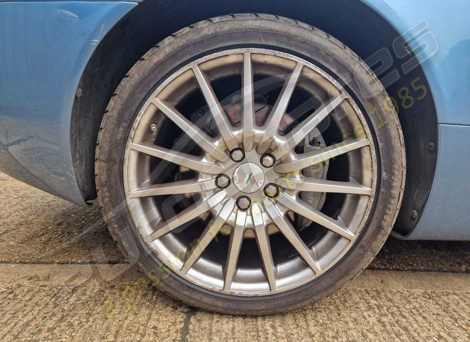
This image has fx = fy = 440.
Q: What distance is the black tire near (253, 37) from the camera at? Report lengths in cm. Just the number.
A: 91.3
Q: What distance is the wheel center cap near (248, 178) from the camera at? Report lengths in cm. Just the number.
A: 94.5
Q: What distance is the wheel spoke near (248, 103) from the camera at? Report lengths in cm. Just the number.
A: 91.7
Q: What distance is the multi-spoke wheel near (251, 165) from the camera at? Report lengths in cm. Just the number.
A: 94.3
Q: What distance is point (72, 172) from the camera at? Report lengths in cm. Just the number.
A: 95.4
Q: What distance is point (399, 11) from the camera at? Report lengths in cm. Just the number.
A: 86.2
